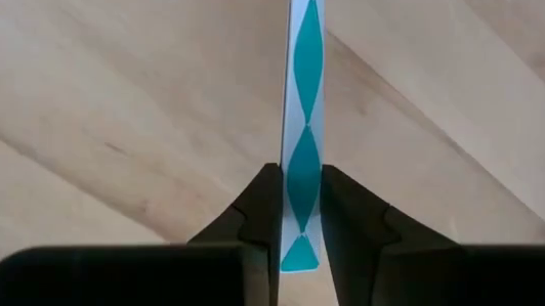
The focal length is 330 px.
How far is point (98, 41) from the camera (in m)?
0.144
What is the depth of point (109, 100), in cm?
15.3
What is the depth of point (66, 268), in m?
0.034
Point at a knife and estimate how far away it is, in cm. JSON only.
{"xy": [301, 122], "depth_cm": 9.5}
